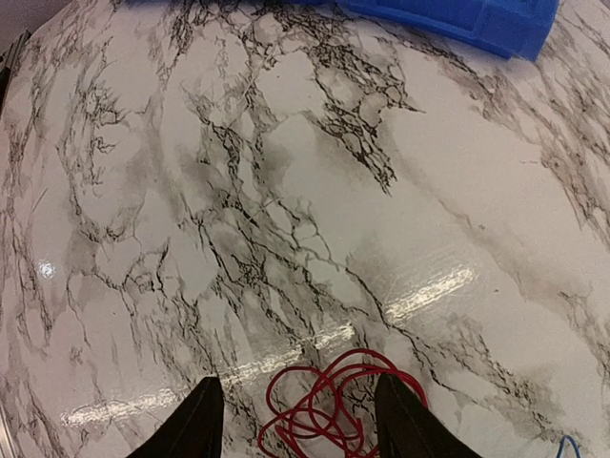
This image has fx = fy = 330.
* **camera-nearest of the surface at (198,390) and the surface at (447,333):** the surface at (198,390)
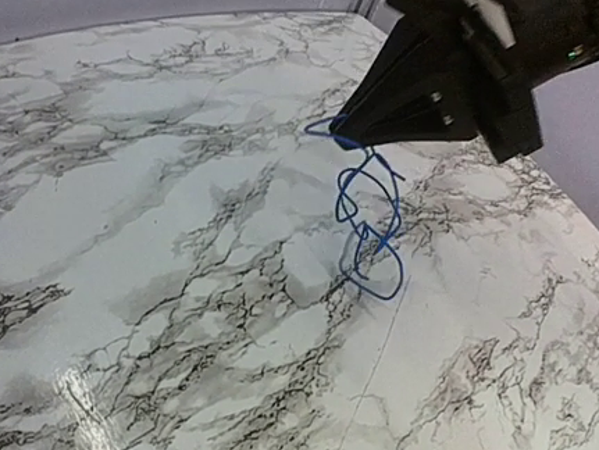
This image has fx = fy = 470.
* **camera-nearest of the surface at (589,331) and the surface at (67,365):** the surface at (67,365)
